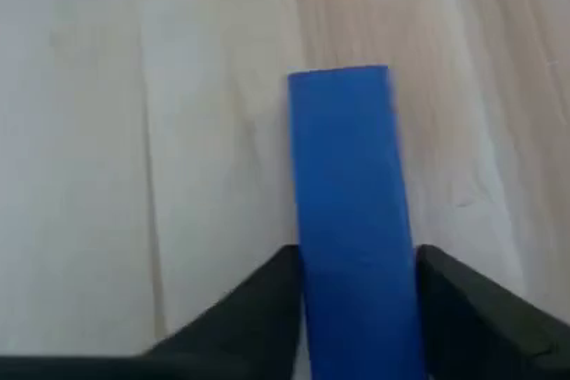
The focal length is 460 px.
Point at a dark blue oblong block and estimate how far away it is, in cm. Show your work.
Position in the image: (363, 327)
Edges: (300, 246), (409, 235)
Size in the image = sqrt((409 - 300)^2 + (246 - 235)^2) = 110 px
Real size: about 2.3 cm
Depth = focal length * real size / size in the image = 460 * 2.3 / 110 = 9.6 cm
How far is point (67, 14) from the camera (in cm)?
11.6
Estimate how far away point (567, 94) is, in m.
0.107
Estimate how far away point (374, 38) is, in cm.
11.1
